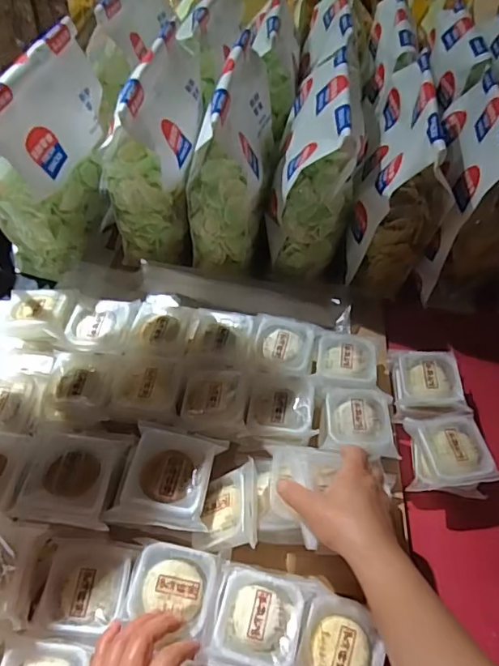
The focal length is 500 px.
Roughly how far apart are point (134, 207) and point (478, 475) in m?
0.58

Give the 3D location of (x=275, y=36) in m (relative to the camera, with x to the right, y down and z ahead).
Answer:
(0.039, -0.454, 0.763)

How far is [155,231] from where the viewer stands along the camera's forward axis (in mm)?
771

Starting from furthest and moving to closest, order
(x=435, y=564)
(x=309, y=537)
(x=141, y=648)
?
1. (x=435, y=564)
2. (x=309, y=537)
3. (x=141, y=648)

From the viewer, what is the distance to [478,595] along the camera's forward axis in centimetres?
57.0

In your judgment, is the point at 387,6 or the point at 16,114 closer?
the point at 16,114

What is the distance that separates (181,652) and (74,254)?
0.59 meters

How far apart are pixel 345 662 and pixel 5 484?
15.32 inches

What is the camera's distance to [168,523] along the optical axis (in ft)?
1.73

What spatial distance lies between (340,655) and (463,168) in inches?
24.85

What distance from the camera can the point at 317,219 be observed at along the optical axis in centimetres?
73.7

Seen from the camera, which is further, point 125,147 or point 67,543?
point 125,147

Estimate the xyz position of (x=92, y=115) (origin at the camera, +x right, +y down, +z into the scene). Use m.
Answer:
(-0.231, -0.321, 0.734)

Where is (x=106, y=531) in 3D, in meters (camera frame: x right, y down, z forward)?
(-0.152, 0.212, 0.530)

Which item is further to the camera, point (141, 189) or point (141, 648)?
point (141, 189)

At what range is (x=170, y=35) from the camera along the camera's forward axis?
70.0cm

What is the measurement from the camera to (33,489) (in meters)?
0.54

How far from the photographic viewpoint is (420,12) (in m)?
1.20

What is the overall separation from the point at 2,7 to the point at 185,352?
87.3cm

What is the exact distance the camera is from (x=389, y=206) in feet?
2.25

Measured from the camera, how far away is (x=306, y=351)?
2.246 ft

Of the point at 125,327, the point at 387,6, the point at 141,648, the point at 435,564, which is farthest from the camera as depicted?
the point at 387,6

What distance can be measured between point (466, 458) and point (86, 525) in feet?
1.47
